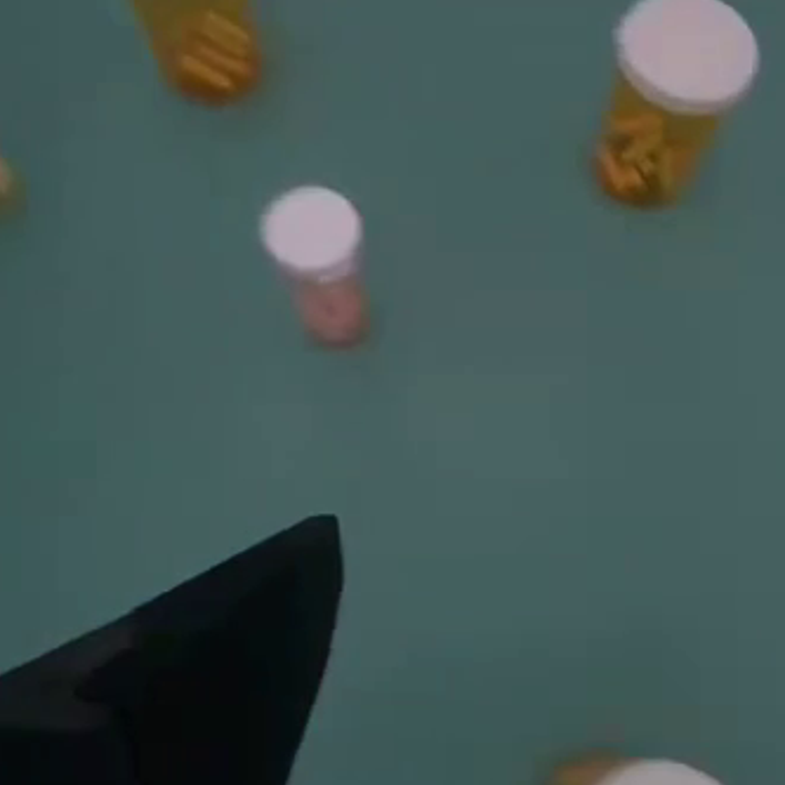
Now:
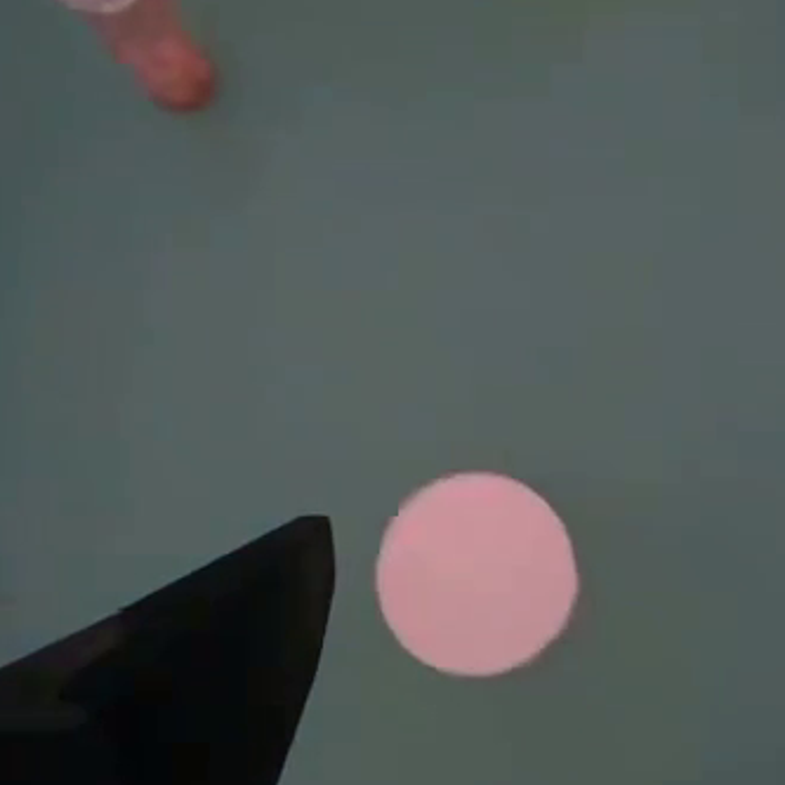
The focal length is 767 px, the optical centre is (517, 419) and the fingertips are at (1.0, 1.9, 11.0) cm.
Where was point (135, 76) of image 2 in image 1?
[302, 321]
